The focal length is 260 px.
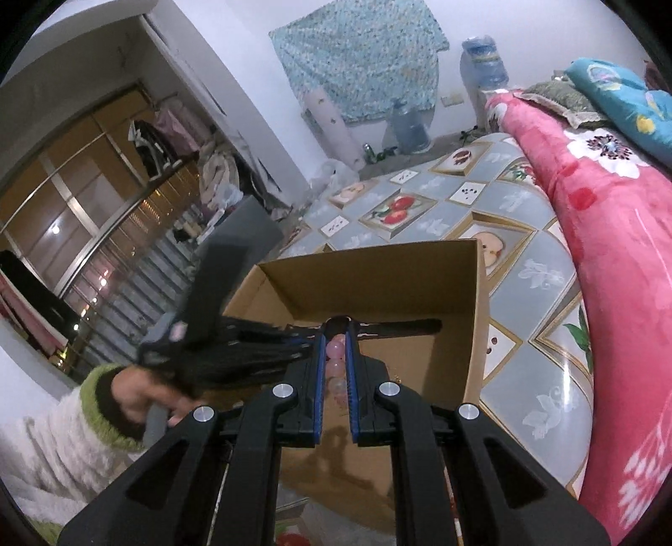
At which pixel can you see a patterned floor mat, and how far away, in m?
[524, 269], 0.245 m

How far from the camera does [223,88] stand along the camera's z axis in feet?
4.549

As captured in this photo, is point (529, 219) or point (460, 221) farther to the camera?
point (460, 221)

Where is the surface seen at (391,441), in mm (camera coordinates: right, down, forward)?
(17, 47, 62)

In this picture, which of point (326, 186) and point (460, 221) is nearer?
point (460, 221)

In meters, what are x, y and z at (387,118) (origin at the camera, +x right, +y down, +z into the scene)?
(0.450, -1.309, 1.802)

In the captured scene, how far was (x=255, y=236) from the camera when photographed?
1.715 m

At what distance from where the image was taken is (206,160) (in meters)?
1.928

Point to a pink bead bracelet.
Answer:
(336, 363)

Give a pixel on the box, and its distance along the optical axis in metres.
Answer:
(378, 276), 0.286 metres

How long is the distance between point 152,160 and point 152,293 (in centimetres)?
129.6

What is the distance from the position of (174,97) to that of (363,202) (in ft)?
8.928

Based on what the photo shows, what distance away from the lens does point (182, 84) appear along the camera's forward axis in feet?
5.726

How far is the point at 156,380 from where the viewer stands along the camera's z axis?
0.435 ft

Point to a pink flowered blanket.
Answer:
(608, 219)

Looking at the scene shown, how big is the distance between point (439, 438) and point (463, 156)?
578mm

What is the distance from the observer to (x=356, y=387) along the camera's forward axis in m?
0.080

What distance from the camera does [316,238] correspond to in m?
0.575

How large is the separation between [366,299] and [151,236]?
263.2 centimetres

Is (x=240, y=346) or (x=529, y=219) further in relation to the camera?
(x=529, y=219)

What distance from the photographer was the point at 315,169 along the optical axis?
6.581 ft
